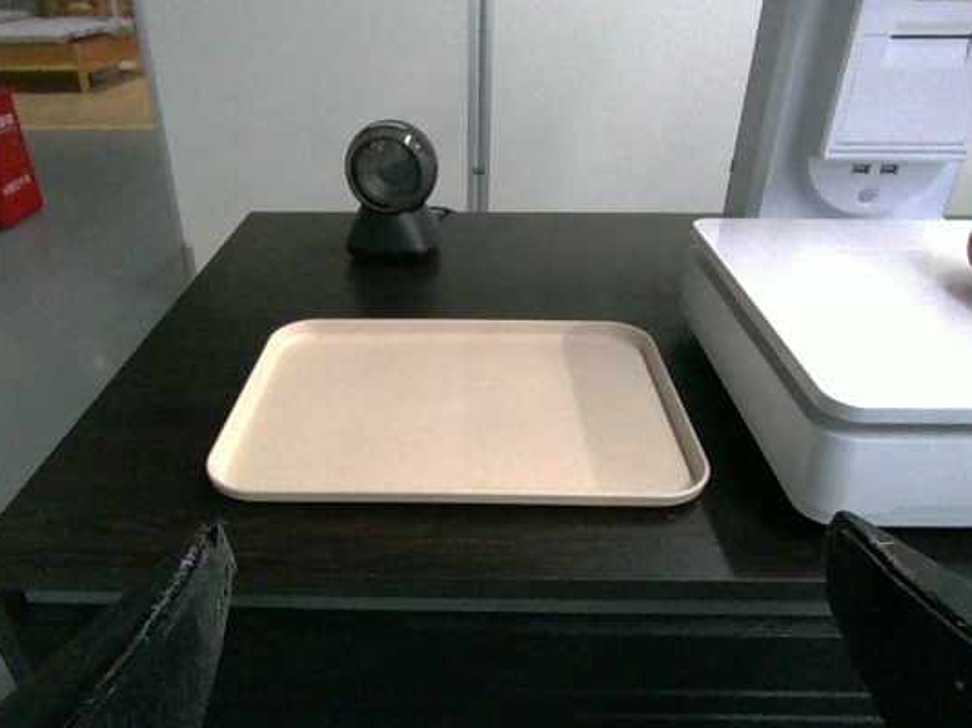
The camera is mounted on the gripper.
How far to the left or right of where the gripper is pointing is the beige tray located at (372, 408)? left: 2.7 in
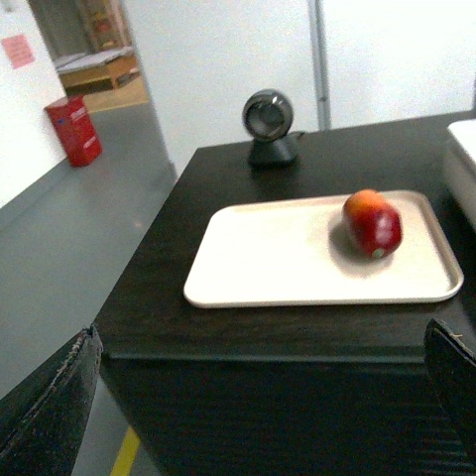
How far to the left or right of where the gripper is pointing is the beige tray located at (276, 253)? right: 2.4 in
